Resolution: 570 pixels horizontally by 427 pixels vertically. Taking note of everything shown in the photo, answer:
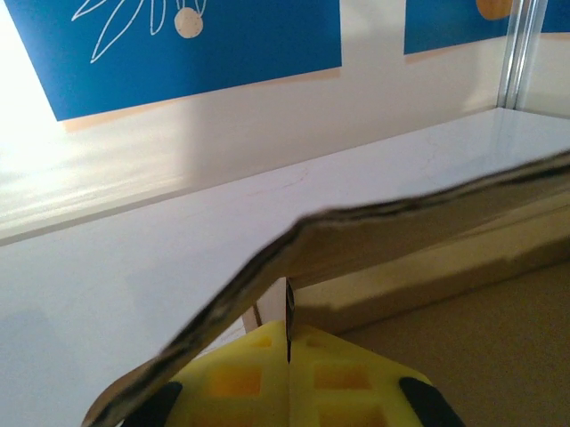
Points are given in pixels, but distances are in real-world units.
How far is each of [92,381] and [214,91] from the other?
39.1cm

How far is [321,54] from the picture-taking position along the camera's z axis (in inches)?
21.32

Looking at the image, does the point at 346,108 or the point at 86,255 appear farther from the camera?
the point at 346,108

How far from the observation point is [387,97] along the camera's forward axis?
621 mm

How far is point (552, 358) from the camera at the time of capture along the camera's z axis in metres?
0.211

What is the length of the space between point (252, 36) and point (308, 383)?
1.687ft

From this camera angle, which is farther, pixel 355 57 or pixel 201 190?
pixel 355 57

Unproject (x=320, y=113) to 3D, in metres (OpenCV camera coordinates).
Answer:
(0.057, -0.165, 0.580)

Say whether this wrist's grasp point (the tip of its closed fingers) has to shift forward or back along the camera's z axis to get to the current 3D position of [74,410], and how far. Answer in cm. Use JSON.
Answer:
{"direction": "forward", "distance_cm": 13.2}

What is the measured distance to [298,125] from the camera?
0.573m

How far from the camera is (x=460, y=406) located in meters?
0.192

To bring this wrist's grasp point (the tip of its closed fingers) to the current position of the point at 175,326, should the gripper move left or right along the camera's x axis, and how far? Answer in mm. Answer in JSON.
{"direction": "left", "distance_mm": 90}

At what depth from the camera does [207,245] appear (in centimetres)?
37.9

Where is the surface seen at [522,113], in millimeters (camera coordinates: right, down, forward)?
(441, -186, 646)

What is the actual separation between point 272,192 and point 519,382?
0.340 meters

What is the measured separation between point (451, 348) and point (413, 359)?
0.028m

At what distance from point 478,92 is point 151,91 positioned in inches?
24.61

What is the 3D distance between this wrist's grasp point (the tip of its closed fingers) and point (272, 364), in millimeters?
24

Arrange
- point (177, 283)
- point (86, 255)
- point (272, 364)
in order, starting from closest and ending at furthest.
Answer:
point (272, 364), point (177, 283), point (86, 255)

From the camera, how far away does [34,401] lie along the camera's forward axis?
0.235 meters

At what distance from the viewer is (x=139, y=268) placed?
359 mm

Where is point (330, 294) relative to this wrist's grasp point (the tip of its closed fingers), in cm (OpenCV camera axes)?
(2.5, 1.3, 11.3)

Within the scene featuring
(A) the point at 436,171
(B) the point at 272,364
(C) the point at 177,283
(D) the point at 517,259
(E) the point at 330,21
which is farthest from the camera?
(E) the point at 330,21

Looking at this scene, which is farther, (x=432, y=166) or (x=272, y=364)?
(x=432, y=166)

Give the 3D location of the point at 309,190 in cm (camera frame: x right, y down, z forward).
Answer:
(3.2, -2.9, 46.8)

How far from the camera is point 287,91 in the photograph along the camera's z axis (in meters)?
0.543

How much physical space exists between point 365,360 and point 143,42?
488mm
